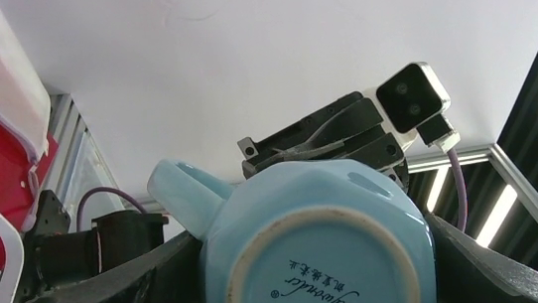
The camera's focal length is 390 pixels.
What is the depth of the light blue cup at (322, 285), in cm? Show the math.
Actual size ≈ 6.0 cm
Edge pixels: (203, 285), (435, 285)
Size in pixels = 435 - 203 = 232 px
Depth = focal length · actual size / size in pixels = 390 · 6.0 / 232 = 10.1 cm
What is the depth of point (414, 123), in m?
0.292
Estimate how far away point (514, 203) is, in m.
2.642
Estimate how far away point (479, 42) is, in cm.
77.2
